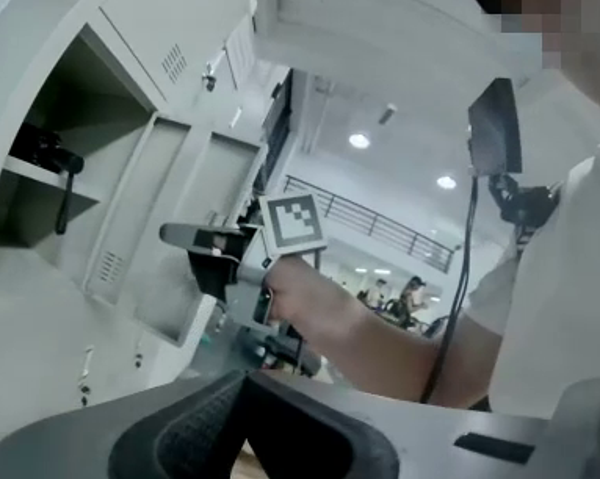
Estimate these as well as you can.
what is distance of the surface at [301, 174] to the camera Answer: Close to 6.3 m.
From the surface at [152, 218], how far is the umbrella seen at [54, 152]? Answer: That's roughly 0.2 m.
Along the viewing direction, how far away is the umbrella seen at [54, 152]? Answer: About 0.3 m.
